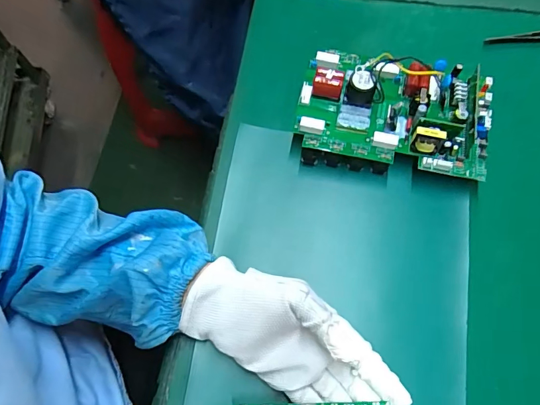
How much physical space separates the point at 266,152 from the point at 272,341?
187mm

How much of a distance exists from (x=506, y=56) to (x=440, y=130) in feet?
0.605

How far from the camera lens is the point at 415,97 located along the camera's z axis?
1.239 ft

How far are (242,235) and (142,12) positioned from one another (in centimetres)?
54.0

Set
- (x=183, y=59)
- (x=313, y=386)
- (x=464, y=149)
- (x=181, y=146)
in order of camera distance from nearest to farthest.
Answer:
1. (x=313, y=386)
2. (x=464, y=149)
3. (x=183, y=59)
4. (x=181, y=146)

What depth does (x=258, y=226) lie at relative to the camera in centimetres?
38.1

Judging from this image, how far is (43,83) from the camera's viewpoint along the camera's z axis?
1230 mm

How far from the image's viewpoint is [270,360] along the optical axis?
0.970 ft

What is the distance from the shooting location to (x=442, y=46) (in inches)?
17.88

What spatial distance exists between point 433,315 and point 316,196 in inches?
5.90

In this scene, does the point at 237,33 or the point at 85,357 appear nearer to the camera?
the point at 85,357

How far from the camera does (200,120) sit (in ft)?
2.818

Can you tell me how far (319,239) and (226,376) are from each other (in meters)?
0.144

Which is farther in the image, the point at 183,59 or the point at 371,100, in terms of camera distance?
the point at 183,59

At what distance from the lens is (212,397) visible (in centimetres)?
32.4

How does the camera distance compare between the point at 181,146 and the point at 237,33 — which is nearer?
the point at 237,33

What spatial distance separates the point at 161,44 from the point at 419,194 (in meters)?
0.572

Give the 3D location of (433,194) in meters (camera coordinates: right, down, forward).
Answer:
(0.157, -0.007, 0.381)

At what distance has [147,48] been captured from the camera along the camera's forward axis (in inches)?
30.12

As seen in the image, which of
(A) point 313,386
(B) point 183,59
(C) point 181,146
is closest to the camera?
(A) point 313,386

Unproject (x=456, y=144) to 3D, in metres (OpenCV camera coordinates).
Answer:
(0.166, -0.051, 0.354)

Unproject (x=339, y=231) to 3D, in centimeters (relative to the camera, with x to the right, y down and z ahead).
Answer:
(6.6, 2.7, 37.6)

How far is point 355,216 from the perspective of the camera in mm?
379
